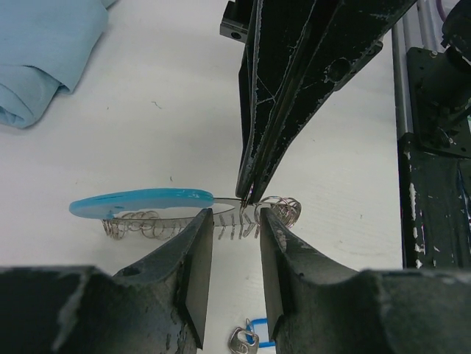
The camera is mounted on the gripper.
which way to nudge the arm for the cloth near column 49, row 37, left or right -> Left.
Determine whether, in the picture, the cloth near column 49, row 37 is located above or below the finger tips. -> Above.
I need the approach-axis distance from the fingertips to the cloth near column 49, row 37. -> Approx. 0.265m.
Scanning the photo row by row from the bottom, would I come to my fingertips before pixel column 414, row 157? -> Yes.
